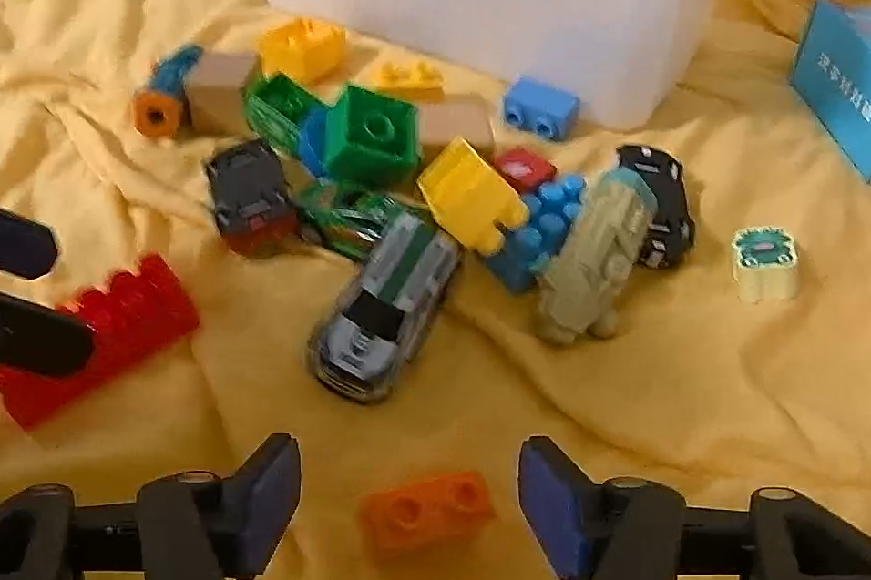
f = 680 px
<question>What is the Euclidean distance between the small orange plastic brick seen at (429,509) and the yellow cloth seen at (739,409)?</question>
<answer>Straight line: 10.7cm.</answer>
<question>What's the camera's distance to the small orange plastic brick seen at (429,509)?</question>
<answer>The camera is 16.8cm from the small orange plastic brick seen at (429,509).</answer>
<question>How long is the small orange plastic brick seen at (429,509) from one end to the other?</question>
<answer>About 3.5cm, I think.</answer>
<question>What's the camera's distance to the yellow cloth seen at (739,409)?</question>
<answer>19.8cm or so.</answer>
